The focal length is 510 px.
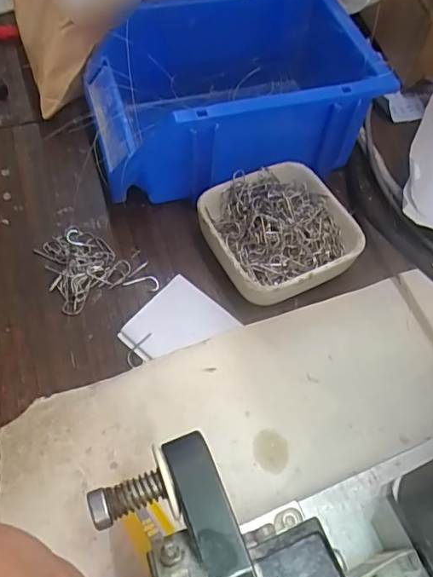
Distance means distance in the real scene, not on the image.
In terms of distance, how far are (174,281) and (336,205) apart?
0.366 feet

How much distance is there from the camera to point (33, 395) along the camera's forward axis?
0.895 ft

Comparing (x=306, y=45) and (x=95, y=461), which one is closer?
(x=95, y=461)

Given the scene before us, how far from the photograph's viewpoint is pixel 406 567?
19.4 cm

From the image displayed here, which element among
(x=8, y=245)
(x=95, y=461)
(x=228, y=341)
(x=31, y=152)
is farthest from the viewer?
(x=31, y=152)

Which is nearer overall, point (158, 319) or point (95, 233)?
point (158, 319)

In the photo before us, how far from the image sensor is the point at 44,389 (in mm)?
274

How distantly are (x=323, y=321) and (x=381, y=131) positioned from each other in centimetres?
17.8

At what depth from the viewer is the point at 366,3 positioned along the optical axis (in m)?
0.399

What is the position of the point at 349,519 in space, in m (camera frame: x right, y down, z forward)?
(0.059, 0.103, 0.232)

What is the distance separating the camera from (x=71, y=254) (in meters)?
0.320

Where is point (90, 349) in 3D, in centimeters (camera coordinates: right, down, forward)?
(-7.1, 3.4, 28.9)

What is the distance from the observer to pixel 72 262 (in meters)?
0.314

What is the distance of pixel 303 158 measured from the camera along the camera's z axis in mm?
337

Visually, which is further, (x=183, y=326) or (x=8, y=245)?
(x=8, y=245)

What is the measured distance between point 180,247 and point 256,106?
0.099 meters

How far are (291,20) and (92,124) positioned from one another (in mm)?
168

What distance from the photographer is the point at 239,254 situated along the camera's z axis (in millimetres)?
308

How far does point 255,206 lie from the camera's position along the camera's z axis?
312 millimetres

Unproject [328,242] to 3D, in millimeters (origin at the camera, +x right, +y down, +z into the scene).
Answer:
(67, -28, 305)

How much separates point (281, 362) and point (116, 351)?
93mm

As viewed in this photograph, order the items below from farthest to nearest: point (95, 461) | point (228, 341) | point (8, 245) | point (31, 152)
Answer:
point (31, 152)
point (8, 245)
point (228, 341)
point (95, 461)

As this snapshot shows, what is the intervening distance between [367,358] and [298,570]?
17.4 cm
